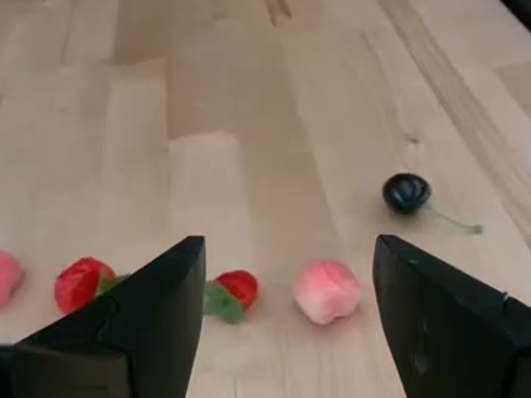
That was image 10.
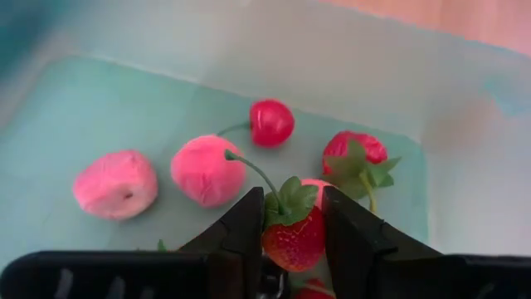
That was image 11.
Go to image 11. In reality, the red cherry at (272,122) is 0.9 inches wide.
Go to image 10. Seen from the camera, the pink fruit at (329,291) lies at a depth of 8.4 inches.
